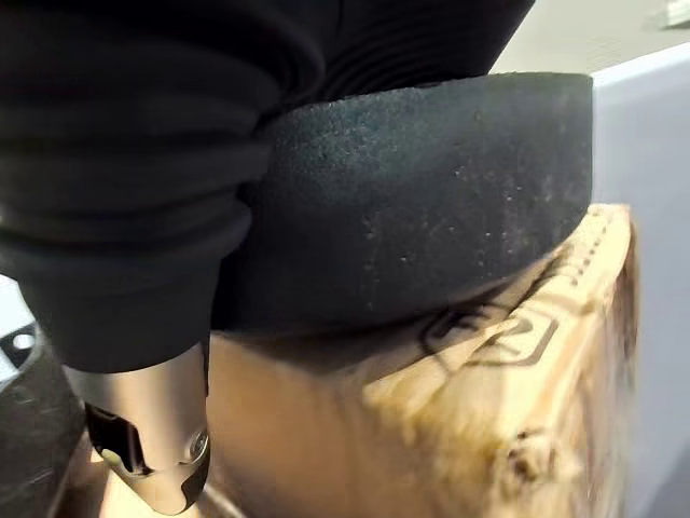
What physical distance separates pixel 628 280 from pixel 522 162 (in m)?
0.074

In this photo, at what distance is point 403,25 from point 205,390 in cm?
8.7

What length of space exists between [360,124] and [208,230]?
0.113 ft

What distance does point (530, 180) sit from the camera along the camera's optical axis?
84 millimetres

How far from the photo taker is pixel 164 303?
0.061m

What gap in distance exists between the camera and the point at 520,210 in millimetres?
85

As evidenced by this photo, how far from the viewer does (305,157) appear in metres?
0.065

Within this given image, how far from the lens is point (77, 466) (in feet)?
0.377

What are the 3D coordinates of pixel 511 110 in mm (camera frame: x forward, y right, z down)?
(75, 40, -36)

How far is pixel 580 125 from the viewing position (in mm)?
89

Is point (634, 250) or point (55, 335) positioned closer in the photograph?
point (55, 335)

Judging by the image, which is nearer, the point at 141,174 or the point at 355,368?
the point at 141,174

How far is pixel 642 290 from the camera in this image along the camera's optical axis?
7.10 inches

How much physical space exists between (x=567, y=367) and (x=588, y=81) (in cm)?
7.5

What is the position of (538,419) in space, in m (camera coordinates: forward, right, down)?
(0.066, 0.040, 0.027)

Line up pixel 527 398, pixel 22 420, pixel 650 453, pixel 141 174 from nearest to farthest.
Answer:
pixel 141 174 < pixel 527 398 < pixel 22 420 < pixel 650 453

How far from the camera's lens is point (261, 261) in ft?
0.241

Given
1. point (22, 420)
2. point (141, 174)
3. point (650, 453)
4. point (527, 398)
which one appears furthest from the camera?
point (650, 453)

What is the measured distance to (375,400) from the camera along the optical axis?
0.073 meters

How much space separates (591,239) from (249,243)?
0.376 ft

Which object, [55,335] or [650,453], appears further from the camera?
[650,453]

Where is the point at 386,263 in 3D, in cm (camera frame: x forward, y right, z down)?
(7.6, 1.3, -0.3)
